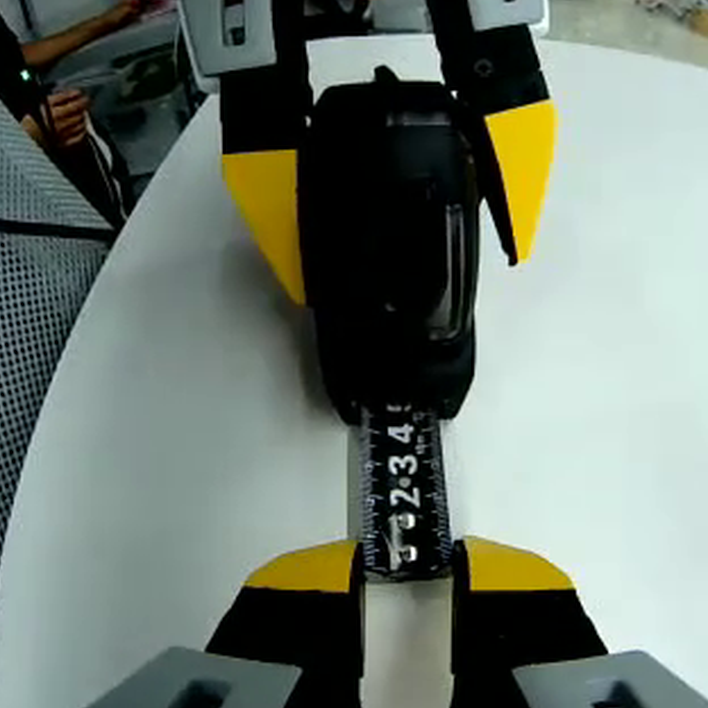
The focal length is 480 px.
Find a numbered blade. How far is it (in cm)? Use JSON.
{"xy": [407, 538], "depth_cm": 11.8}
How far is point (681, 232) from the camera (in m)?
0.221
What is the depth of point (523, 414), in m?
0.159
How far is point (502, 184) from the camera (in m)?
0.133
